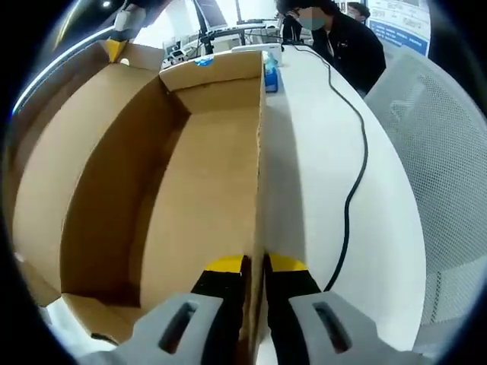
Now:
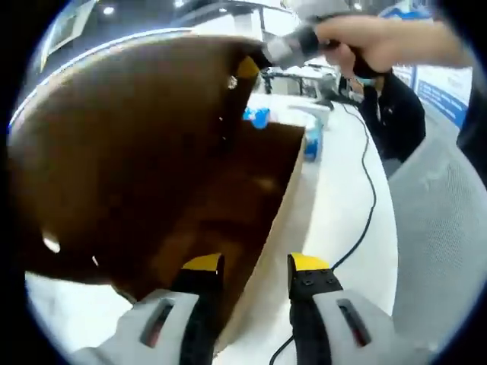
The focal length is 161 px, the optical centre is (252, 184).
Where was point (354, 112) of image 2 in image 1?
[306, 49]
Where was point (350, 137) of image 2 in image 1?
[309, 68]
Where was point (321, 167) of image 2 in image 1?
[287, 97]
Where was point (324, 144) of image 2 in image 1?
[283, 77]
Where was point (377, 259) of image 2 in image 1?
[386, 178]
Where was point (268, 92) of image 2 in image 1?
[210, 52]
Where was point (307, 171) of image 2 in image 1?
[274, 102]
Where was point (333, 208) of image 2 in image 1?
[317, 132]
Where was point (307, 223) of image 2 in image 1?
[293, 154]
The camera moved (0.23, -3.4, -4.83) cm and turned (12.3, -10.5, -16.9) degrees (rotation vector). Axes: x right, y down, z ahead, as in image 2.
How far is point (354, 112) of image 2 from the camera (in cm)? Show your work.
Same point in image 1: (306, 49)
Lens distortion: too large to triangulate
Depth ≈ 50.1 cm
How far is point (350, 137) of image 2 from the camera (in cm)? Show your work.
Same point in image 1: (309, 68)
Lens distortion: too large to triangulate
Depth ≈ 36.6 cm
